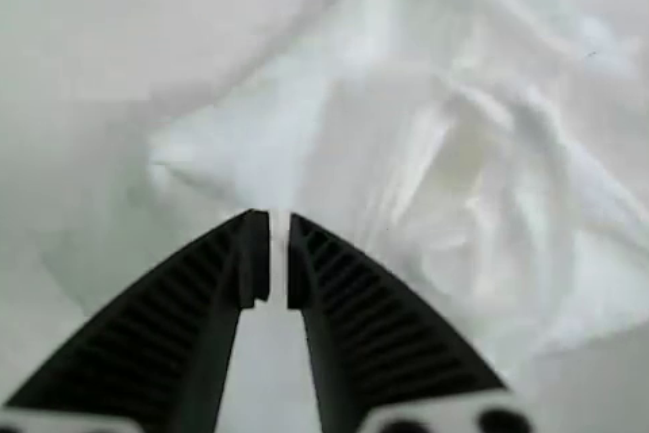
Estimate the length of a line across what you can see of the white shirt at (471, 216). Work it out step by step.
Physical size ≈ 13.5 cm
Edges: (322, 15), (567, 345)
Apparent size = √((567 - 322)² + (345 - 15)²) = 411 px
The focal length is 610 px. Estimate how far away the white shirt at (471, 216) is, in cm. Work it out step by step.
Depth = focal length · physical size / apparent size = 610 · 13.5 / 411 = 20.0 cm
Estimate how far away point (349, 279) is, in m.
0.11
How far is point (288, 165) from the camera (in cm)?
19.1
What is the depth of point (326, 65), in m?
0.18
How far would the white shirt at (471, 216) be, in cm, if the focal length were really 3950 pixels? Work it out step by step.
Depth = focal length · physical size / apparent size = 3950 · 13.5 / 411 = 129.7 cm
